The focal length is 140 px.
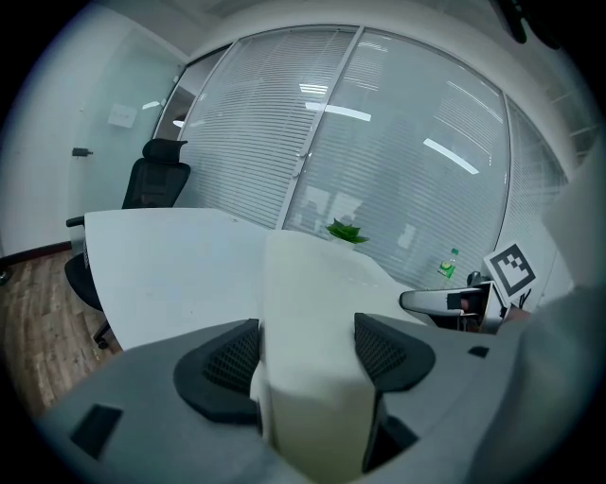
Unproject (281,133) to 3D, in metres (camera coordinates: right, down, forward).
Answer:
(-0.119, -0.543, 0.593)

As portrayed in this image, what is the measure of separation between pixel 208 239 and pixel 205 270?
15.5cm

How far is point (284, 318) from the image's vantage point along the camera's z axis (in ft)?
0.309

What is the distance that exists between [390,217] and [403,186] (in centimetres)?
14.8

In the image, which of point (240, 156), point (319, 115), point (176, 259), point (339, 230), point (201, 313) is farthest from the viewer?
point (240, 156)

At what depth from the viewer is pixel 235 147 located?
0.661 metres

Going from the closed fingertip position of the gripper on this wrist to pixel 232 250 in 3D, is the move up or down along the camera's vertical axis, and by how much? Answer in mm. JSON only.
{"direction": "up", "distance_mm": 33}

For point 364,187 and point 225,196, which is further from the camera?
point 225,196

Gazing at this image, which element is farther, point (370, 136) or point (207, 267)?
point (370, 136)

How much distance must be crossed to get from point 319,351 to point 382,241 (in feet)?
1.951

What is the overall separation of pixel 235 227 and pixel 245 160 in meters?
0.404

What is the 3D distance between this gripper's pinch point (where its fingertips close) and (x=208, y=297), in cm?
19.6

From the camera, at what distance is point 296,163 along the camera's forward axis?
0.590m

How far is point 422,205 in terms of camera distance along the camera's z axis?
500 millimetres

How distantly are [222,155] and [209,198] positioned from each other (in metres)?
0.273

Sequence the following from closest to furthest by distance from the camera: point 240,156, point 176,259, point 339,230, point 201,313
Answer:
point 201,313
point 176,259
point 339,230
point 240,156

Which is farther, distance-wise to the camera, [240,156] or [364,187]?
[240,156]

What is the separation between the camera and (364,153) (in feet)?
1.730

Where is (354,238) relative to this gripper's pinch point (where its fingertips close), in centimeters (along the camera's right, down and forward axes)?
(15.9, -7.0, 36.3)

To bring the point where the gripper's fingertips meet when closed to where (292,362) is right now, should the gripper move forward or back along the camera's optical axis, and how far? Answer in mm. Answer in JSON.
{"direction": "back", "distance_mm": 43}

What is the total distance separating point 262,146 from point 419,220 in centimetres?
82.3

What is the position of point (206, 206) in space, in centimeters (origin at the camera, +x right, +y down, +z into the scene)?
(-61.5, -23.1, 76.7)

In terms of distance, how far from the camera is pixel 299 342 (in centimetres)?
8.0

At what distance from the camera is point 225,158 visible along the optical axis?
68.4 centimetres

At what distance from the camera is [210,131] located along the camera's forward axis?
2.229 feet

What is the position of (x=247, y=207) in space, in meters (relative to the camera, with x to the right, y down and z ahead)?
(-0.302, -0.188, 0.697)

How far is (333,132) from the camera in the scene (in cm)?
54.0
